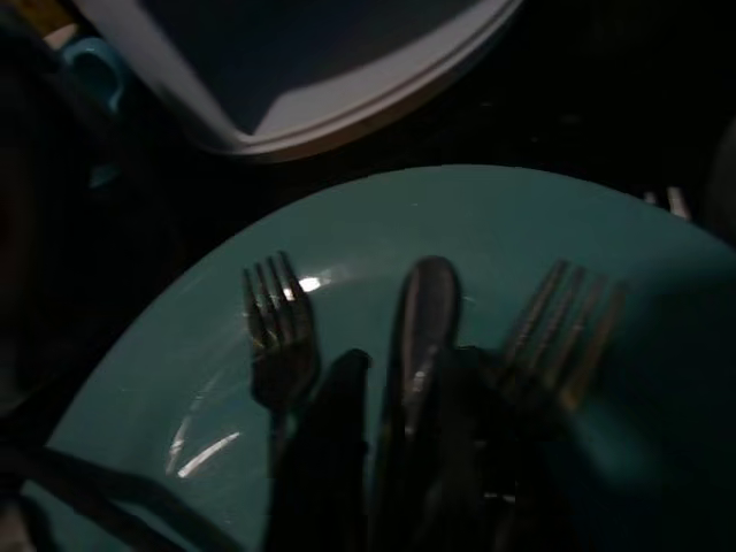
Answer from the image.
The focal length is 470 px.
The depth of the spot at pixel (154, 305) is 6.7 inches.
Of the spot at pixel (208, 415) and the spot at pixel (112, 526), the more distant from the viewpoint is the spot at pixel (208, 415).
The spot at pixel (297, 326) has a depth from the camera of 5.3 inches.
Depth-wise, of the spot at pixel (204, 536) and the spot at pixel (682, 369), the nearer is the spot at pixel (682, 369).
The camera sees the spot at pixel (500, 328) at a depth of 4.4 inches.
